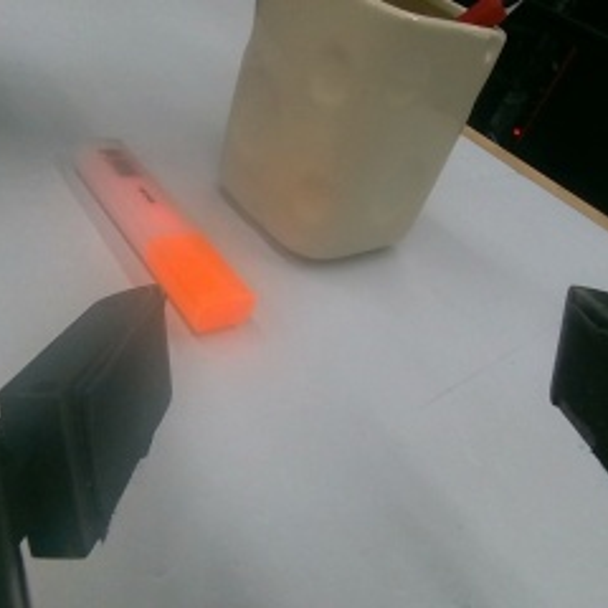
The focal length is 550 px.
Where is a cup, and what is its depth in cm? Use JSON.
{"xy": [366, 69], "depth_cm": 18.8}
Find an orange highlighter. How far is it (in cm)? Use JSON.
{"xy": [209, 295], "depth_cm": 18.7}
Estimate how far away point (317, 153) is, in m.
0.210
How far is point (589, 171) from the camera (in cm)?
160.4
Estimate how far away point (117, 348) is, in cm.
7.7
